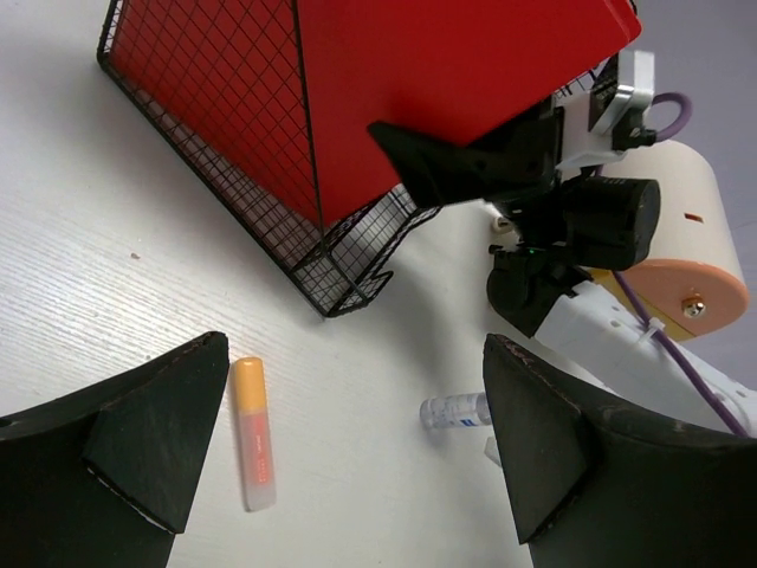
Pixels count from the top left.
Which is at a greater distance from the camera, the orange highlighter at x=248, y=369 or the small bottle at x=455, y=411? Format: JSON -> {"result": "small bottle"}
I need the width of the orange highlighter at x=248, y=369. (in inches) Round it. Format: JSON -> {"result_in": 1}
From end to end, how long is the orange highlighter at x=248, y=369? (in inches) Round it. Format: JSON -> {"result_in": 5}
